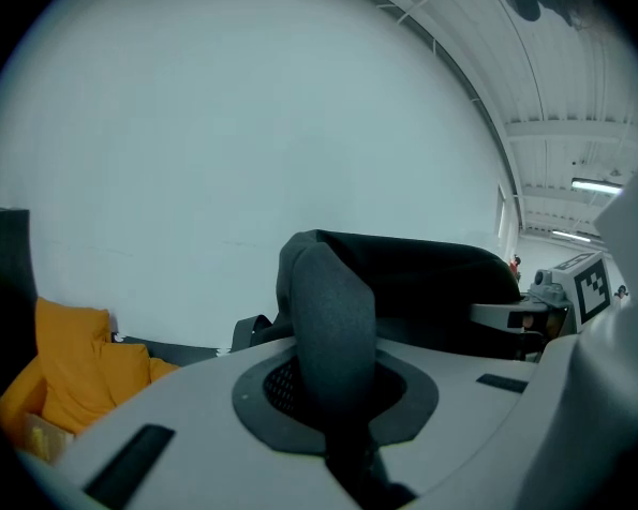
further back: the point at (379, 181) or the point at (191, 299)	the point at (379, 181)
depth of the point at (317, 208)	48.2 cm
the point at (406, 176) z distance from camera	60.3 cm
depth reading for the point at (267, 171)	40.4 cm
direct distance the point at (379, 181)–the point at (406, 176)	17.6 cm
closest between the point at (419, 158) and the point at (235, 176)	the point at (235, 176)
